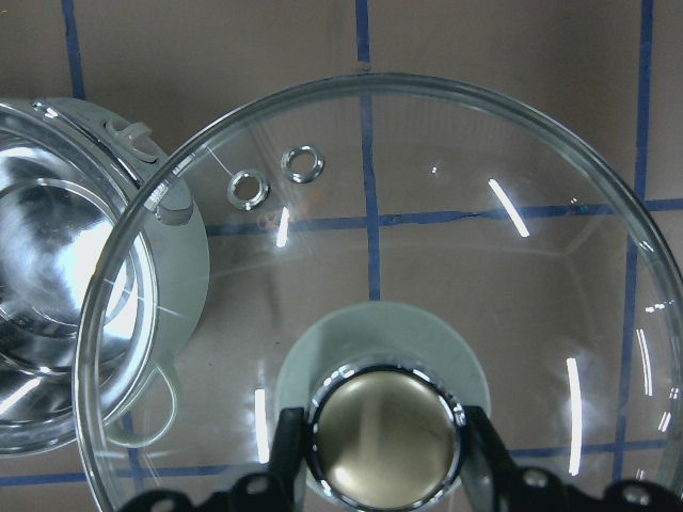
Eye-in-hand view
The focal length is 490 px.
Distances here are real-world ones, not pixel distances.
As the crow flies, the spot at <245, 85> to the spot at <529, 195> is 25.6 centimetres.
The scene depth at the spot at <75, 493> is 48.5 centimetres.
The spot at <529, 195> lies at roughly 41.7 centimetres from the camera.
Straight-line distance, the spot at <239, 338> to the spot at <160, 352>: 10.7 centimetres.
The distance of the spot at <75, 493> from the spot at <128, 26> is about 44.2 centimetres.
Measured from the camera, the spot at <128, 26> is 40.6 centimetres away.
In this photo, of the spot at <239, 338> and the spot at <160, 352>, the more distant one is the spot at <239, 338>.
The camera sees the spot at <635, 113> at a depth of 41.9 centimetres.
